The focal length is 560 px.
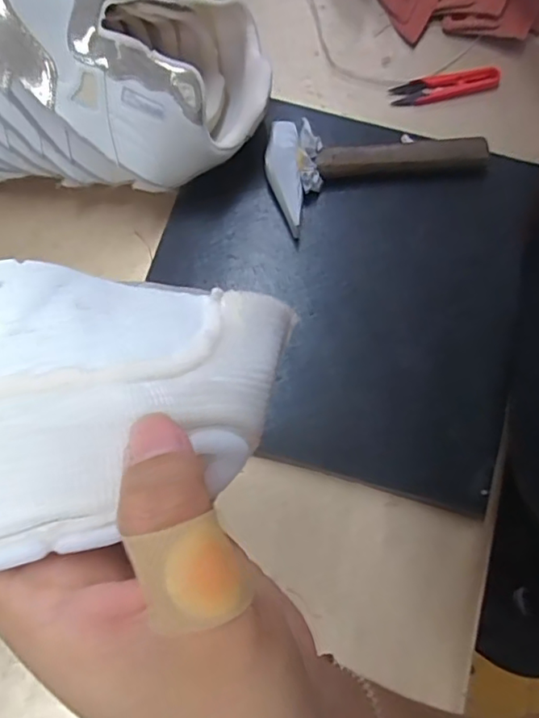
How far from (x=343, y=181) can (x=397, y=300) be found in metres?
0.11

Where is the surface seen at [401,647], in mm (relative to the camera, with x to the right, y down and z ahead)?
(98, 215, 417)

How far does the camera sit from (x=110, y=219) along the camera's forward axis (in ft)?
1.66

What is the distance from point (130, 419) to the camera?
147mm

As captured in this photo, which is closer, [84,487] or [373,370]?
[84,487]

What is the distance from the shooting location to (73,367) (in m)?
0.15

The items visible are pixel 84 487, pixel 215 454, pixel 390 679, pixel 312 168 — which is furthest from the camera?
pixel 312 168

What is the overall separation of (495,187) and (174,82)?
0.28 metres

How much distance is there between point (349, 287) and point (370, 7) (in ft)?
0.98

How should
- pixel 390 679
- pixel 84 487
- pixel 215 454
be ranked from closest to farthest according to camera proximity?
1. pixel 84 487
2. pixel 215 454
3. pixel 390 679

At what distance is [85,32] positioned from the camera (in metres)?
0.39

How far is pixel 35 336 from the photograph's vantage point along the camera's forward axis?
15.1 cm

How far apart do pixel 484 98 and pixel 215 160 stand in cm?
27.5

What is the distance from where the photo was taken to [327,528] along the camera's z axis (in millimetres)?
436

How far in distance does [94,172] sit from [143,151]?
57 mm

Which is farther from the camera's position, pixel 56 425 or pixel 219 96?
pixel 219 96

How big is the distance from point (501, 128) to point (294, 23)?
0.738 feet

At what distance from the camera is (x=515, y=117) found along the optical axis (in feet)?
1.72

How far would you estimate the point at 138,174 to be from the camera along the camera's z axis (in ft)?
1.44

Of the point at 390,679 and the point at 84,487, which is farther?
the point at 390,679

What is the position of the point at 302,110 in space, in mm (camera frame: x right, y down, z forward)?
(29, -222, 498)

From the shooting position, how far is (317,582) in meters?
0.43

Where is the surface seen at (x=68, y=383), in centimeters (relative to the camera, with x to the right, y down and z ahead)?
(-5.2, 0.6, 14.5)
